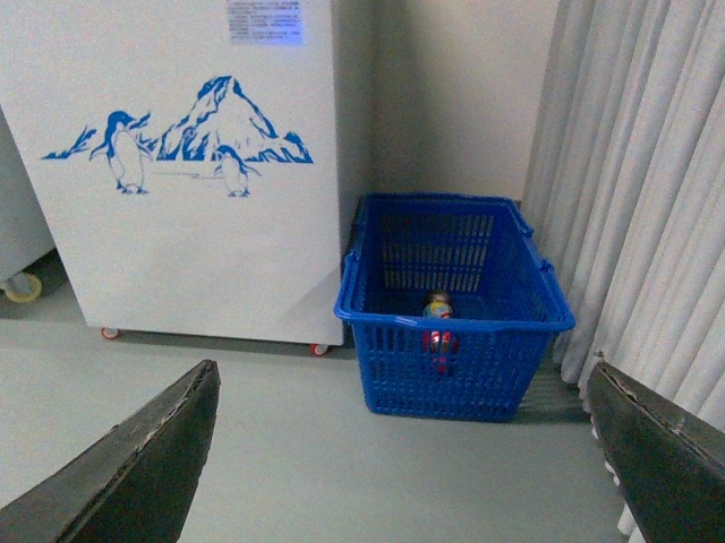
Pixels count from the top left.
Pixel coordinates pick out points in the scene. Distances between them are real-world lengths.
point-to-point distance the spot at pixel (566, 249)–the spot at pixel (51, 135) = 92 cm
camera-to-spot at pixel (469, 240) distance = 100 cm
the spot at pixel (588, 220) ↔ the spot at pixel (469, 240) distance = 27 cm
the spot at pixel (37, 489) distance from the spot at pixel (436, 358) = 68 cm
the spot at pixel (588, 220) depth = 79 cm
